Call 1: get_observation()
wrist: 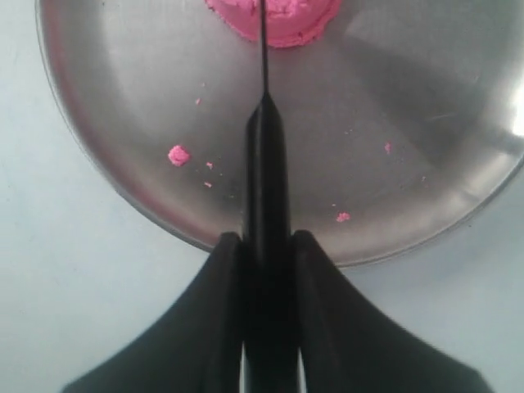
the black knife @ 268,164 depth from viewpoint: 114mm
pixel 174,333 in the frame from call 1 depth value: 77mm
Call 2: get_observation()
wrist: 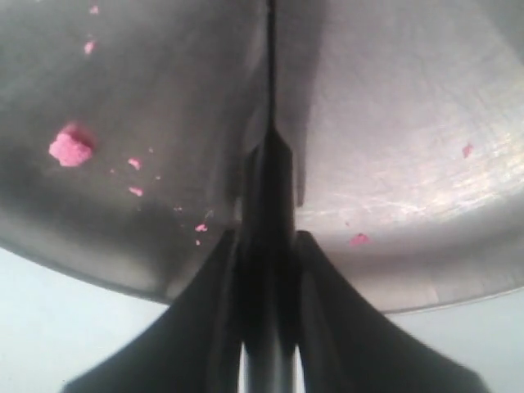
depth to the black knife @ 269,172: 108mm
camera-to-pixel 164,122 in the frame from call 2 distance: 104mm
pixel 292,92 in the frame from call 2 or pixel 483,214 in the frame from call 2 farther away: pixel 483,214 in the frame from call 2
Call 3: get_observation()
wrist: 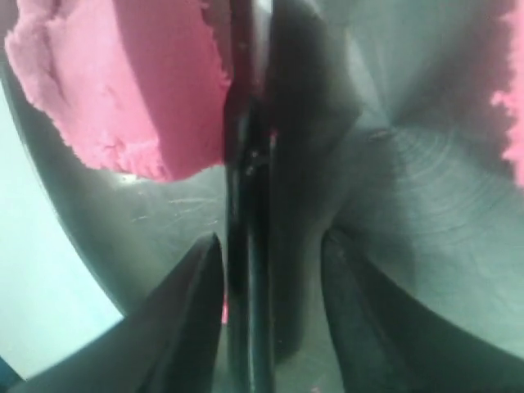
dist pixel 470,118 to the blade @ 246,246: 63mm
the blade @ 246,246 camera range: 112mm
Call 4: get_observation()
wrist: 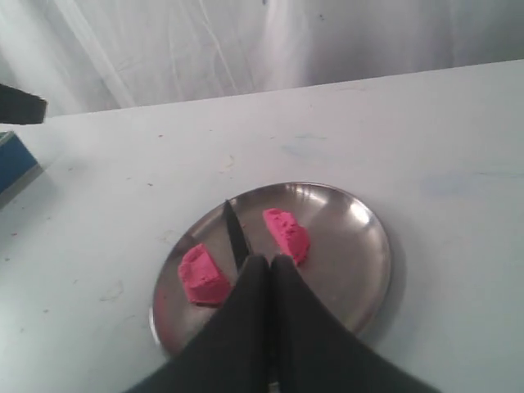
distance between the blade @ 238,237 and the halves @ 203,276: 63mm
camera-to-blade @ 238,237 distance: 470mm
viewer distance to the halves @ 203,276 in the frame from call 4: 432mm
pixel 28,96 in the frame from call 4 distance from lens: 366mm
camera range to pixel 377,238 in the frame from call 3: 105mm
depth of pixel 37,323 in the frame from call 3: 237mm
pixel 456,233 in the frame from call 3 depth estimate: 96mm
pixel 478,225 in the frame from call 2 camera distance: 123mm
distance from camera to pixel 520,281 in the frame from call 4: 352mm
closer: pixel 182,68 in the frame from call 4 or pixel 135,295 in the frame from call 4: pixel 135,295 in the frame from call 4
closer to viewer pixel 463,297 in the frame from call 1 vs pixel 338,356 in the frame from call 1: pixel 338,356 in the frame from call 1
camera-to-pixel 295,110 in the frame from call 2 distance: 102mm
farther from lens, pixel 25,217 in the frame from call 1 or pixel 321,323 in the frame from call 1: pixel 25,217 in the frame from call 1
